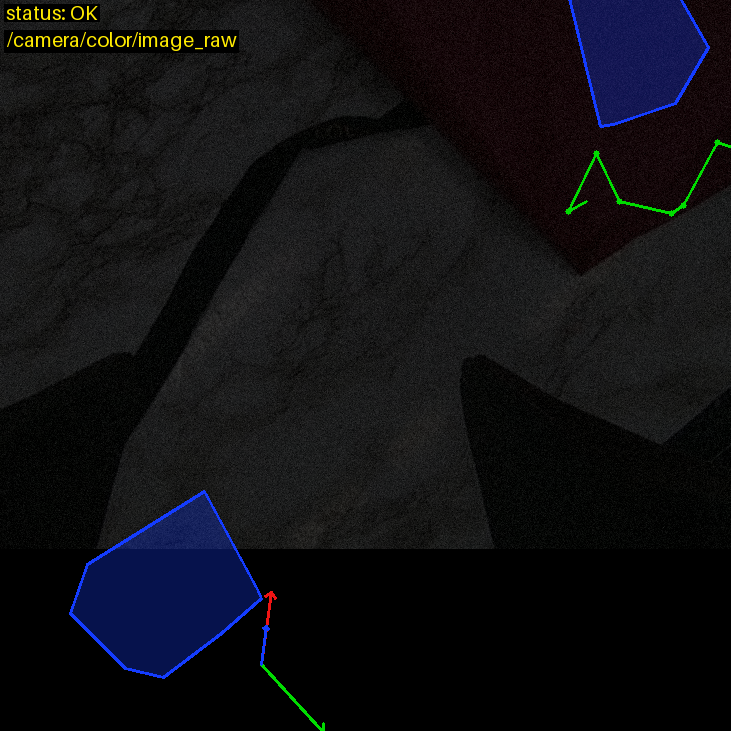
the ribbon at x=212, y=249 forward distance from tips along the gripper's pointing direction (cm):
17.1
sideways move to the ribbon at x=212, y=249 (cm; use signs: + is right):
-6.0
